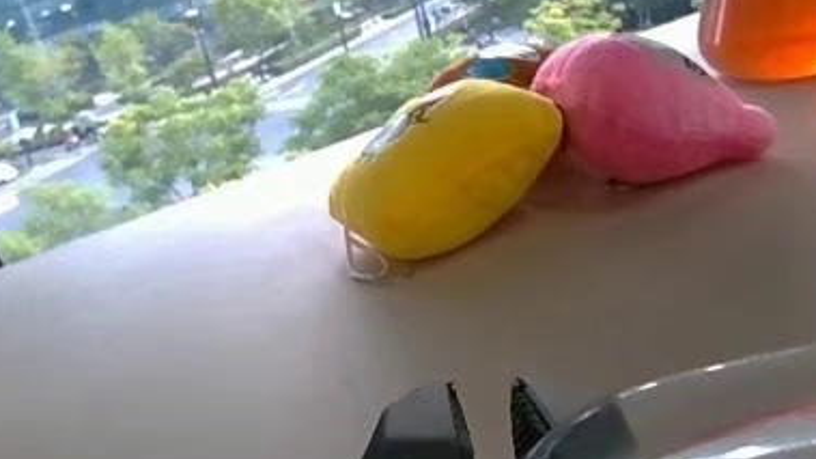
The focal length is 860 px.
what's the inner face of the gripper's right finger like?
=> it's dark with a ridged, grippy texture.
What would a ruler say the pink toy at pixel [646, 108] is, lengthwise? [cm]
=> 8.4 centimeters
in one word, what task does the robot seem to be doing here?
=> grasping
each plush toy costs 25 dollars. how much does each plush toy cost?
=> each one costs 25 dollars.
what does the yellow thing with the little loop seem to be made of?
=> soft plush fabric
